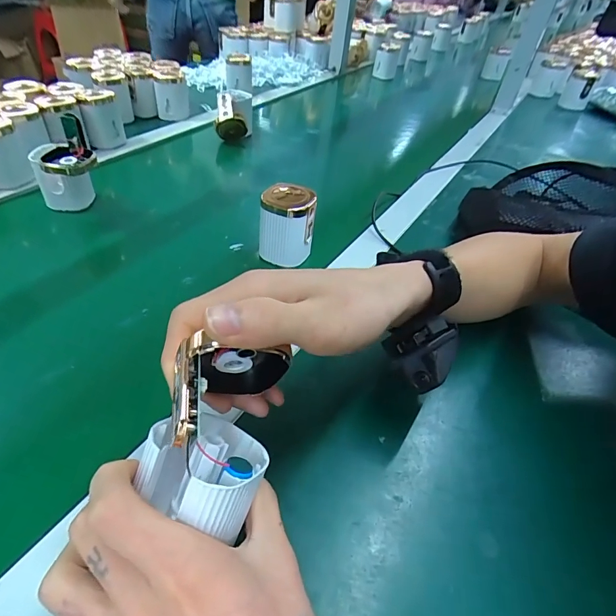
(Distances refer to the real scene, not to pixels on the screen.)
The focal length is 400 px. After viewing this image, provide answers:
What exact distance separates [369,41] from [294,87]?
40.8 cm

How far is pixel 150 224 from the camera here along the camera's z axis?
476 mm

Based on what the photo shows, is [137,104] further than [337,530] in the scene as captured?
Yes

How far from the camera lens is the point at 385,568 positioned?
0.231m

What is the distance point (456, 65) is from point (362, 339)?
181.7 cm

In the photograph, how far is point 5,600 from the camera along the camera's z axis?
19.4 centimetres

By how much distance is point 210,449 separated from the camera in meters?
0.185

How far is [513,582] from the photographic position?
0.773ft

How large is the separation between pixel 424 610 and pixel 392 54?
1253 mm

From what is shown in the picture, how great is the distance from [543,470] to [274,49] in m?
1.098

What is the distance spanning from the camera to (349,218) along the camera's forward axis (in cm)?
129.1

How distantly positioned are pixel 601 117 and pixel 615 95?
0.086 meters

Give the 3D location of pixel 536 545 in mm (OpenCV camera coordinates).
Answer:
(144, 152, 257)

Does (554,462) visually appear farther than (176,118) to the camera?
No

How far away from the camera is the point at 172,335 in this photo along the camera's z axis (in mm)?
202

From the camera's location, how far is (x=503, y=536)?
0.840 feet

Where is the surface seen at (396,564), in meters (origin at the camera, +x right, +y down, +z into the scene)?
(0.052, 0.153, 0.234)

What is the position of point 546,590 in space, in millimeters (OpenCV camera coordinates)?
(138, 165, 235)

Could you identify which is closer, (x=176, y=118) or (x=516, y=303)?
(x=516, y=303)

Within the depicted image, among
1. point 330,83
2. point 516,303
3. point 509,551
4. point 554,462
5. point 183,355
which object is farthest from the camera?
point 330,83

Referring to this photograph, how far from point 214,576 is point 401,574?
0.129m

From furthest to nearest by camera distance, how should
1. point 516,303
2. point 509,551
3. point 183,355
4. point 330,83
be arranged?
point 330,83
point 516,303
point 509,551
point 183,355

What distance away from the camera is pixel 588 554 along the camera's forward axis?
0.263 meters
